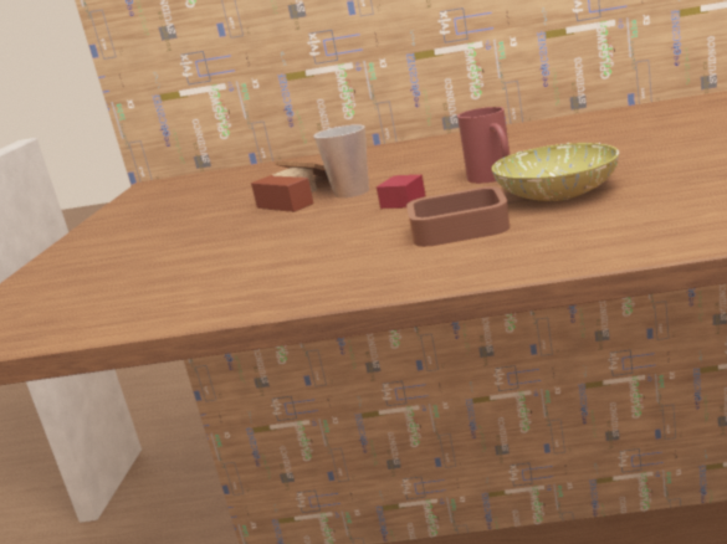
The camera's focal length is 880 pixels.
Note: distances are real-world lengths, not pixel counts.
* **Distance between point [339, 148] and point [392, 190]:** 5.0 inches
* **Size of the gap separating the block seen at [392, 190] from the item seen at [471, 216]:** 3.4 inches
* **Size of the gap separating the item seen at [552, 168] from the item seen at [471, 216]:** 0.4 inches
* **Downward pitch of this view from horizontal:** 19°
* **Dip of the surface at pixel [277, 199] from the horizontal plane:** 90°
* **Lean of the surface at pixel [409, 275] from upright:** 90°
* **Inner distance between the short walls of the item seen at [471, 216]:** 4.0 inches
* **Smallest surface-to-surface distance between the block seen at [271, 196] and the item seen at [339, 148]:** 1.3 inches
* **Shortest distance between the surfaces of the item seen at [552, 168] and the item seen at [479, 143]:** 0.7 inches
